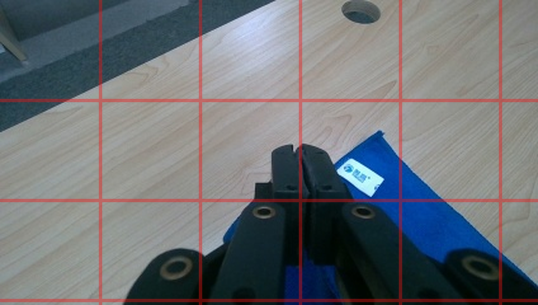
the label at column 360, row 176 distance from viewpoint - 23.0cm
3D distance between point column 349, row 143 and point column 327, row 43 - 13.5cm
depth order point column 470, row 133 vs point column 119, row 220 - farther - point column 470, row 133
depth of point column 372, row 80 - 29.0cm
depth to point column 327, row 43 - 31.7cm
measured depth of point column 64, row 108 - 26.6cm
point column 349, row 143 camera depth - 25.1cm
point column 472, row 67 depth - 30.3cm
